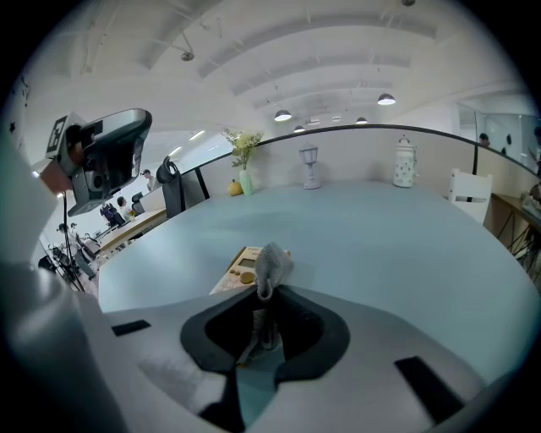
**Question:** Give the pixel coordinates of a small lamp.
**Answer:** x=310, y=166

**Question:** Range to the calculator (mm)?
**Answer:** 159

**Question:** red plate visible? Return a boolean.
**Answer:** False

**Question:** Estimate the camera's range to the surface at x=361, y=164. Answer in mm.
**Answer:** 439

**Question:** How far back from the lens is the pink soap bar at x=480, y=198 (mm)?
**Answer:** Can't see any pink soap bar

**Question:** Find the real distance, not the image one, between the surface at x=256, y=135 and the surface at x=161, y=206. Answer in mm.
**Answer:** 1283

